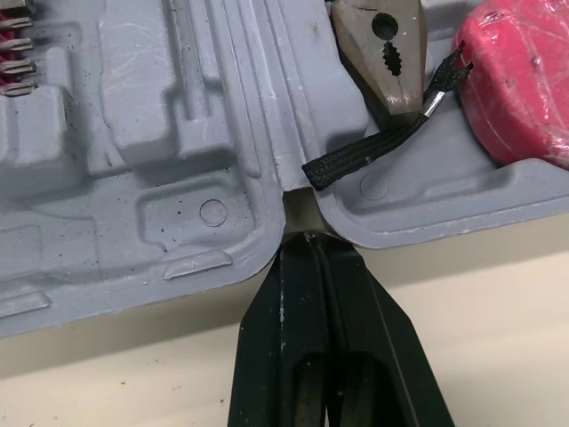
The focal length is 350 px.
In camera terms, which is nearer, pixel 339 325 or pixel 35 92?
pixel 339 325

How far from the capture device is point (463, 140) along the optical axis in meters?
0.104

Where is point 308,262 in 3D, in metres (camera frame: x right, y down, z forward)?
(0.005, 0.011, 0.080)

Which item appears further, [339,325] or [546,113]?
[546,113]

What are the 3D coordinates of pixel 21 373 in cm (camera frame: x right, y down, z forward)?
(-7.3, 4.3, 9.5)

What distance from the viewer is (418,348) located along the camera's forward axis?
6.1cm

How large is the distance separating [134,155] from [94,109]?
23mm

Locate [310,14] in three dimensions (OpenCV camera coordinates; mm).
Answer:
(7, -57, 97)

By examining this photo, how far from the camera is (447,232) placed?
8.1 centimetres

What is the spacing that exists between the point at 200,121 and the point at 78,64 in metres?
0.044

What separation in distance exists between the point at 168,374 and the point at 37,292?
4.0cm

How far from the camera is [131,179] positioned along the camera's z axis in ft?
0.328

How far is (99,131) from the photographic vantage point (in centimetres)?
9.8

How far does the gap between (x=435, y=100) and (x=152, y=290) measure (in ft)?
0.298

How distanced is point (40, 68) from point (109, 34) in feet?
0.078

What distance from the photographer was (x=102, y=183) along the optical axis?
0.099 m

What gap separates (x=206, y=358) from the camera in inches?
3.81

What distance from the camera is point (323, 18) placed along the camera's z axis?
9.7cm

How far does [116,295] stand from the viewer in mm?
77

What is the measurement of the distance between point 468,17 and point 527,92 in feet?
0.094

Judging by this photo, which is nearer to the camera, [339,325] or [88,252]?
[339,325]
